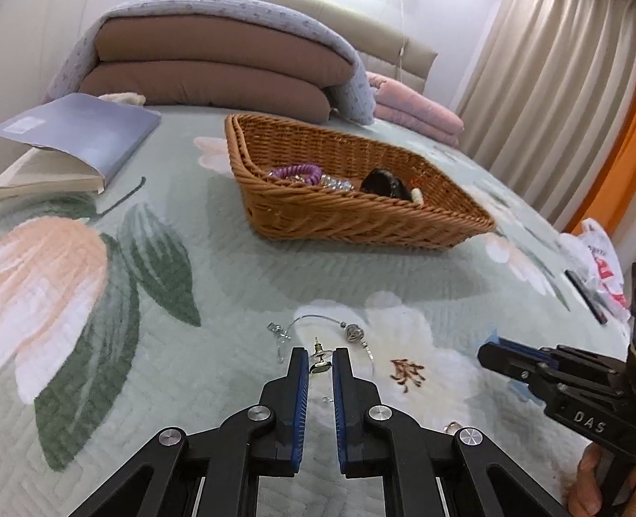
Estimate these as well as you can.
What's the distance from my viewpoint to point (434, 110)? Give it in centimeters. Its depth is about 130.9 centimeters.
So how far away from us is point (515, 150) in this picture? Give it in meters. About 1.574 meters.
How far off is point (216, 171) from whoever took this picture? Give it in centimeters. Depth: 30.5 centimeters.
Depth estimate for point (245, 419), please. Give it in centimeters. About 6.8 centimeters from the camera.
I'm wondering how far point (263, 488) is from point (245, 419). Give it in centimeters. They're about 6.3 centimeters apart.
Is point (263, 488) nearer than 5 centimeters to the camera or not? no
